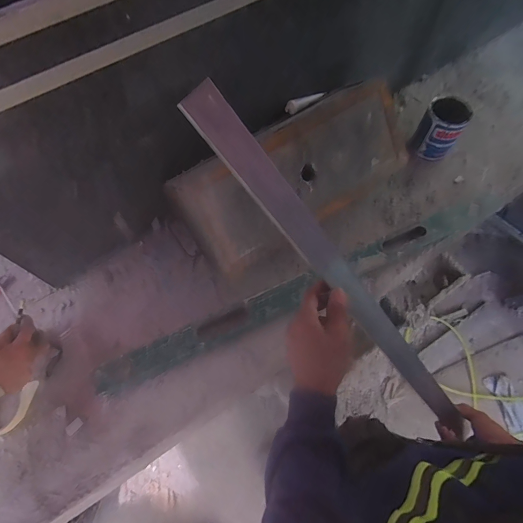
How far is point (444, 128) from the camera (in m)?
0.828
